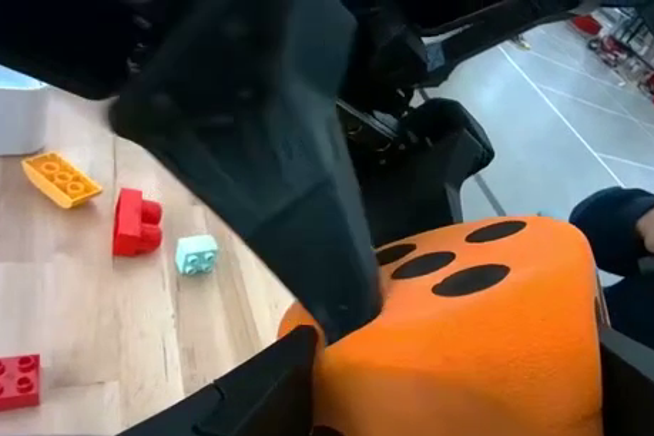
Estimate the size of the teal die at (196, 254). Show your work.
Actual size ≈ 3.6 cm
Edges: (196, 235), (196, 272)
Size in the image = 272 - 235 = 37 px
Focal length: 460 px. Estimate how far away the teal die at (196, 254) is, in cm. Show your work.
Distance from the camera = focal length × actual size / size in the image = 460 × 3.6 / 37 = 44.8 cm
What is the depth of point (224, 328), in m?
0.430
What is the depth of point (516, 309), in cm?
8.2
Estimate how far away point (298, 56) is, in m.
0.079
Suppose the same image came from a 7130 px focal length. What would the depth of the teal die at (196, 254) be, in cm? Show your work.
Distance from the camera = focal length × actual size / size in the image = 7130 × 3.6 / 37 = 693.7 cm
